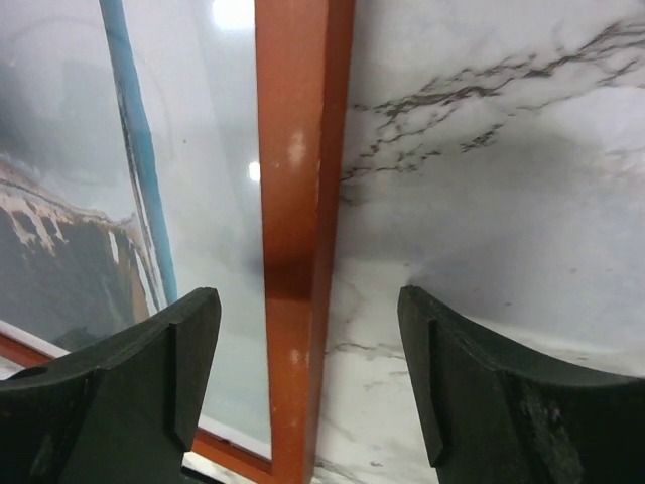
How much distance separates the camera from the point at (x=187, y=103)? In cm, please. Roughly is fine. 14 centimetres.
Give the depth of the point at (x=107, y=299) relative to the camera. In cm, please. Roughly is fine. 22 centimetres.
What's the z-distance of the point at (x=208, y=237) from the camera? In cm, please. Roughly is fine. 17 centimetres.
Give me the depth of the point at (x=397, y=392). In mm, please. 184 millimetres.
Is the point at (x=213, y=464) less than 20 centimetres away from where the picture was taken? No.
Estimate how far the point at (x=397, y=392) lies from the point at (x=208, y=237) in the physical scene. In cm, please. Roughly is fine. 11 centimetres.
